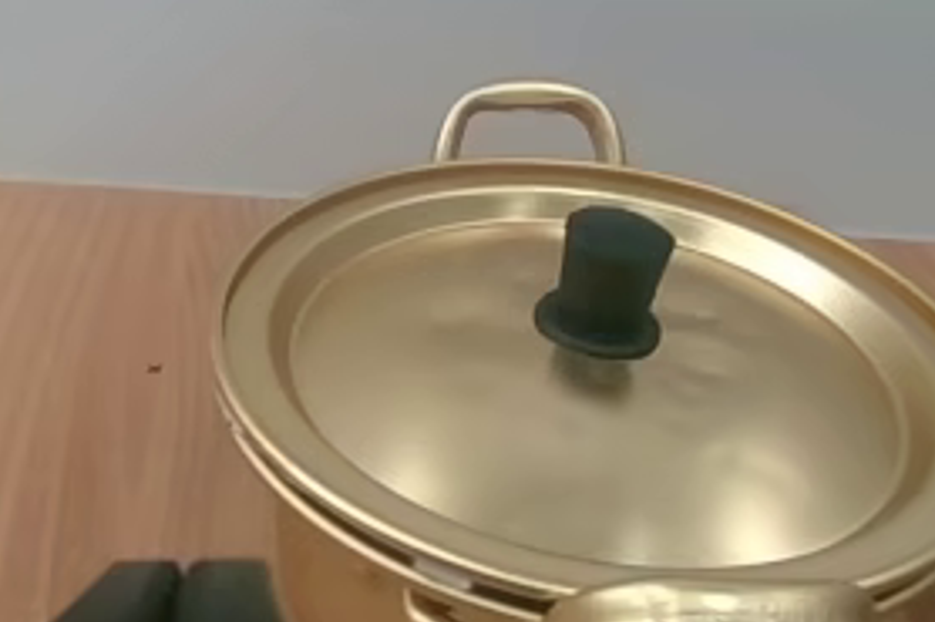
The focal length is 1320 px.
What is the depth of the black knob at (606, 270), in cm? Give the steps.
Real size ≈ 3.4 cm
Edges: (590, 358), (618, 206)
Size in the image = √((618 - 590)² + (358 - 206)²) = 155 px
Distance from the camera = focal length × real size / size in the image = 1320 × 3.4 / 155 = 29.0 cm
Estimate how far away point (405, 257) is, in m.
0.328
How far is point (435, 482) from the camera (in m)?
0.254
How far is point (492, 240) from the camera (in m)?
0.337
